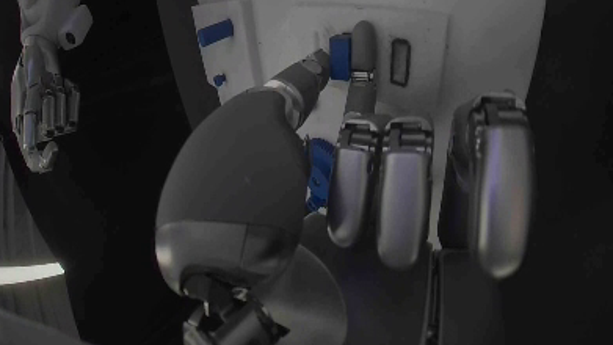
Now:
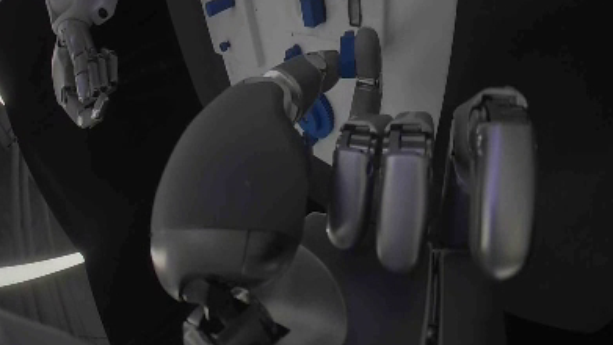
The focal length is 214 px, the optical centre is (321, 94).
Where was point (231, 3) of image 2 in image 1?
[229, 33]
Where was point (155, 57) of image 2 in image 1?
[147, 73]
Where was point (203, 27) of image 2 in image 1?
[196, 53]
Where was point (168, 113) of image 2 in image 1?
[158, 133]
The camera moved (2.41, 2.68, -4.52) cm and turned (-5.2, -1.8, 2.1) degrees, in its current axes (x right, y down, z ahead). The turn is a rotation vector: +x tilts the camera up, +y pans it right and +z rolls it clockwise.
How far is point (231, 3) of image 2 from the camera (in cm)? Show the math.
In image 1: (229, 33)
Lens distortion: too large to triangulate
Depth by eye ≈ 25.8 cm
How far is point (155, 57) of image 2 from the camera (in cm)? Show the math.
In image 1: (147, 73)
Lens distortion: too large to triangulate
Depth by eye ≈ 103.5 cm
